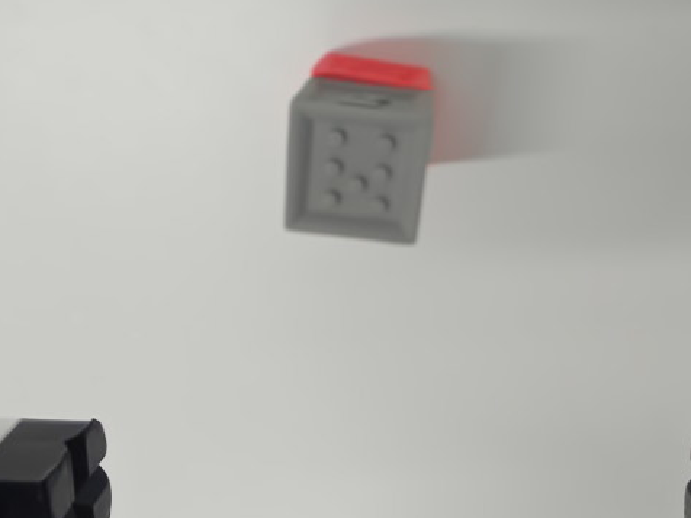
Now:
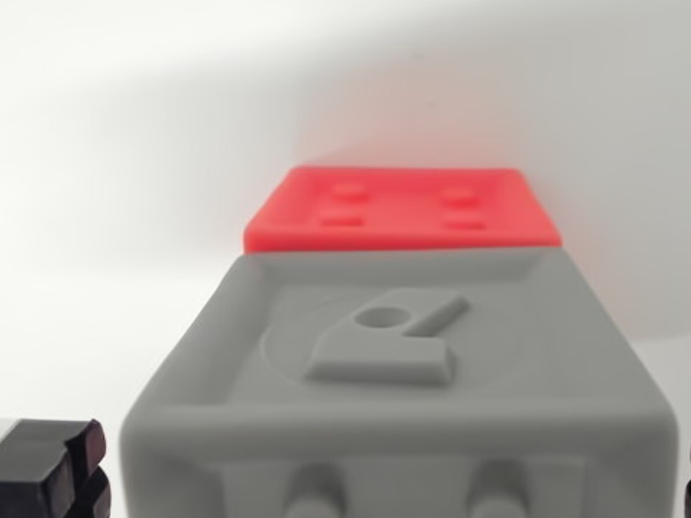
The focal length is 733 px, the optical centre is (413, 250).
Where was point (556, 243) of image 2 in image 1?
[427, 90]
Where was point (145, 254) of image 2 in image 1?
[252, 84]
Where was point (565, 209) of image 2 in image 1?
[447, 90]
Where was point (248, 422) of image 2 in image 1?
[322, 107]
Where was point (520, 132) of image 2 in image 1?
[430, 51]
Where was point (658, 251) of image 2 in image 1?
[487, 116]
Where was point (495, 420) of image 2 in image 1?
[387, 116]
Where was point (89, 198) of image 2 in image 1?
[231, 53]
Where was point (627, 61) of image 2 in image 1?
[480, 26]
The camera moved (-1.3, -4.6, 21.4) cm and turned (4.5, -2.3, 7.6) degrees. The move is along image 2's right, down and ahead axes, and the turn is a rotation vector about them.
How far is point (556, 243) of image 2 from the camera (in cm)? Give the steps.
Same point in image 1: (427, 90)
Lens distortion: small
Without the rotation = (427, 90) rotated by (-4.5, 2.3, -7.6) degrees = (439, 147)
Parallax in x = 439 − 556 = -117 px
Pixels from centre = 439 − 413 = 26 px
Depth = (focal length × move right − pixels from centre × move ahead) / parallax = (733 × (-1.3) − 26 × 21.4) / (-117) = (-952.9 − 556.4) / (-117) = -1509.3 / (-117) = 12.9 cm
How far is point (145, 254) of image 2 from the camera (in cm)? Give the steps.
Same point in image 1: (252, 84)
Lens distortion: small
Without the rotation = (252, 84) rotated by (-4.5, 2.3, -7.6) degrees = (268, 165)
Parallax in x = 268 − 145 = 123 px
Pixels from centre = 268 − 413 = -145 px
Depth = (focal length × move right − pixels from centre × move ahead) / parallax = (733 × (-1.3) − (-145) × 21.4) / 123 = (-952.9 − (-3103)) / 123 = 2150.1 / 123 = 17.5 cm
